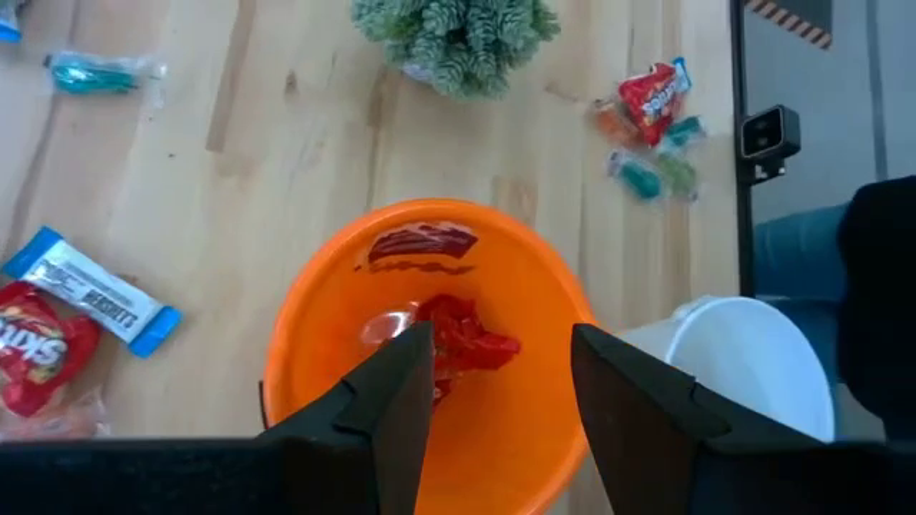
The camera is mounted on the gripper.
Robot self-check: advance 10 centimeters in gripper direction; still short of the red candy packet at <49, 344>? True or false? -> true
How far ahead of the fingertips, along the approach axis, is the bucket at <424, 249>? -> 16.4 centimeters
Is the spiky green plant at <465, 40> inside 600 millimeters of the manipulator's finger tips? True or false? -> true
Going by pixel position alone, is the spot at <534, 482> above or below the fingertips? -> below
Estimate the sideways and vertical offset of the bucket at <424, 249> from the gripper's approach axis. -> left 3.3 centimeters and down 3.1 centimeters
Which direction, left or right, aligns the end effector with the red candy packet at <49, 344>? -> left
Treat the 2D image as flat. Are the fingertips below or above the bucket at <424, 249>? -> below
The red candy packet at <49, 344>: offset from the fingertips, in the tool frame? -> left 24.4 centimeters, down 7.7 centimeters and forward 13.1 centimeters
